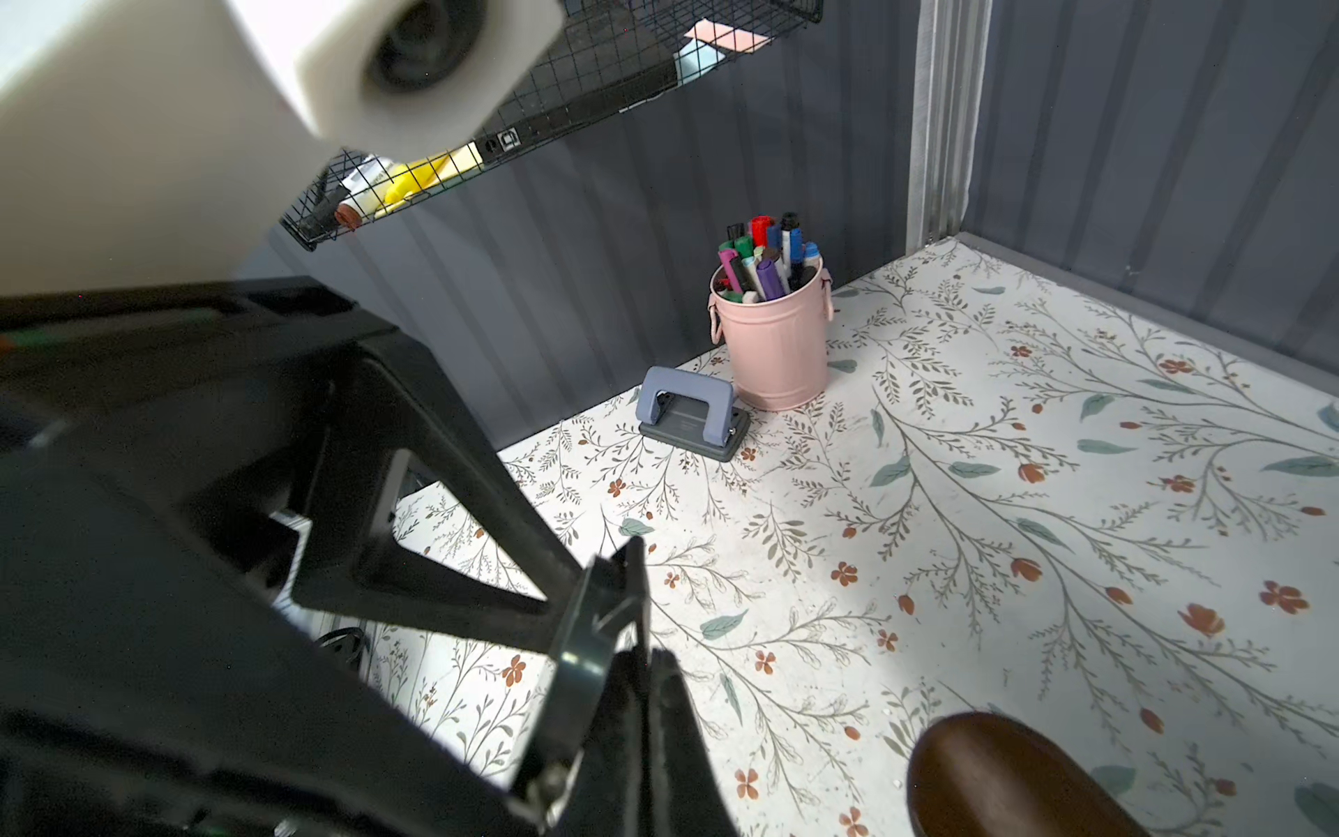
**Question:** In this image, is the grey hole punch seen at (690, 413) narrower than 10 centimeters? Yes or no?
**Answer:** Yes

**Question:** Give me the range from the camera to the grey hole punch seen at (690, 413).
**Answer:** Somewhere near 46.1 centimeters.

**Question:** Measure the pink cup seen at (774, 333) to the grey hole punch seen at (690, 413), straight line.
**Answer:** Estimated: 11.3 centimeters.

